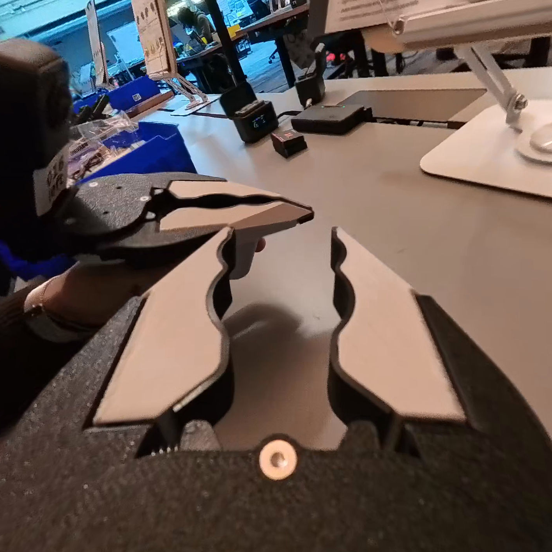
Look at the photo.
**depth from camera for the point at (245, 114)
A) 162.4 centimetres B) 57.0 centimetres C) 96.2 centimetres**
B

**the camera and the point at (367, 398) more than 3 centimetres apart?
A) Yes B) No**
A

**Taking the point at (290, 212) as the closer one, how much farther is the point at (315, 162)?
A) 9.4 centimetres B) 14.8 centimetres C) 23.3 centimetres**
C

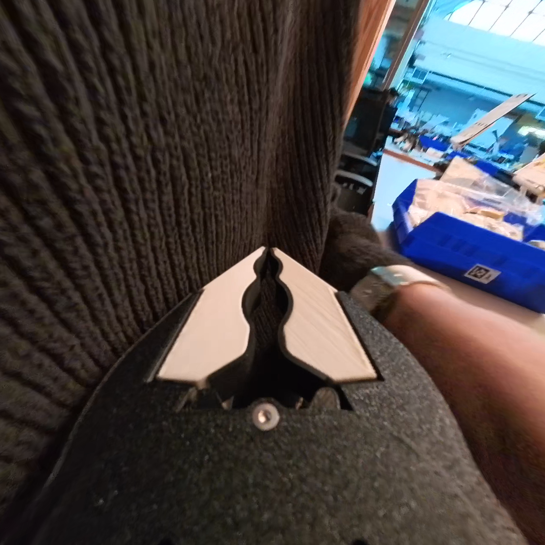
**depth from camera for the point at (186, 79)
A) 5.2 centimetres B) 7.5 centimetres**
B

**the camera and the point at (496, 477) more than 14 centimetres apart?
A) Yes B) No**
B

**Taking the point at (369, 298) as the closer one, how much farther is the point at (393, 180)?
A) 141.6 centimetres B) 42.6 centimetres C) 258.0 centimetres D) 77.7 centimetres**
D

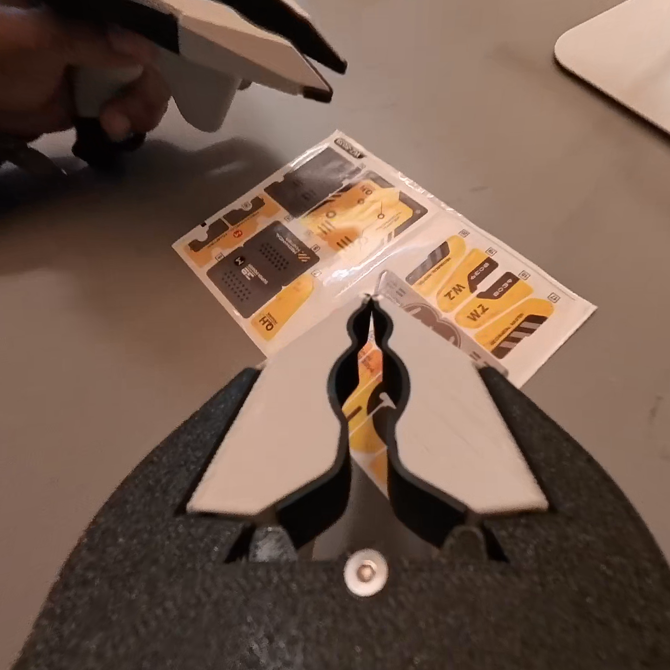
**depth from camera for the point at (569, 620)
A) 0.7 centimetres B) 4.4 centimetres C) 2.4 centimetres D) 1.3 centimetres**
B

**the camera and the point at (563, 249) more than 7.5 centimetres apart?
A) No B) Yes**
B

